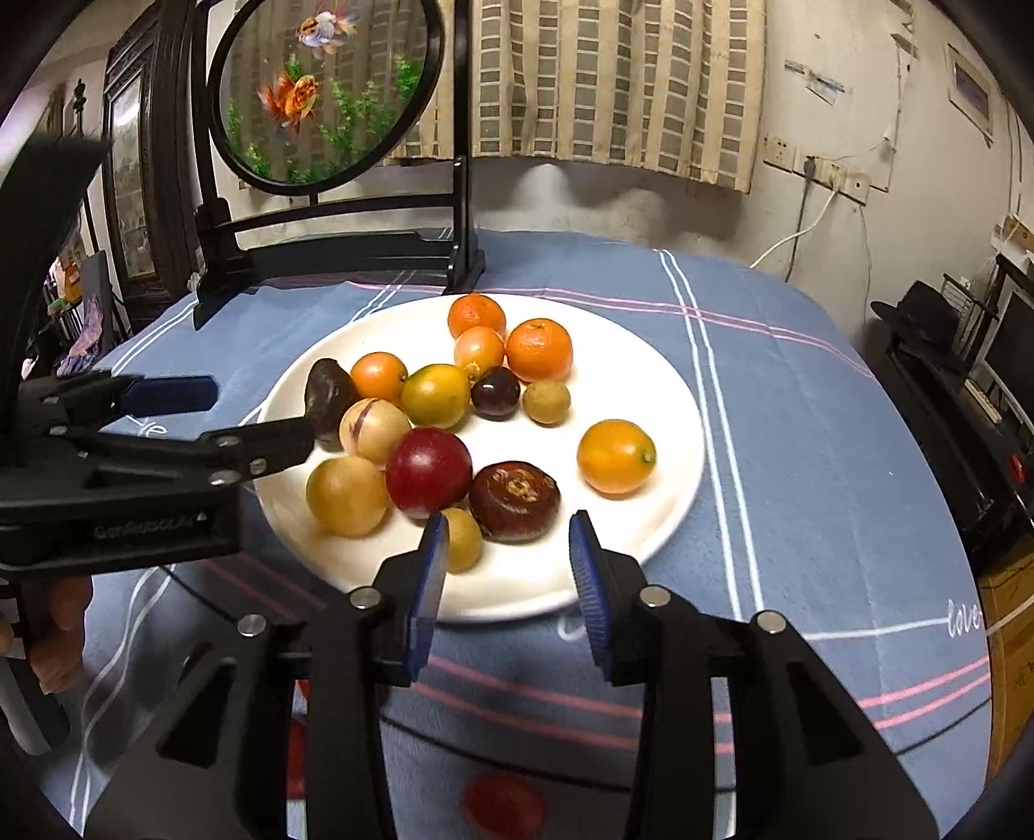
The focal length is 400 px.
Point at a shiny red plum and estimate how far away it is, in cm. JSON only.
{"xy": [427, 470], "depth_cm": 16.7}
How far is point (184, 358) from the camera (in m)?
0.309
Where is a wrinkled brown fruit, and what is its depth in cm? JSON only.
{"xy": [513, 499], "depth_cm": 17.1}
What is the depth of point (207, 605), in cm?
14.2
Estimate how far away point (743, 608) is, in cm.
14.6
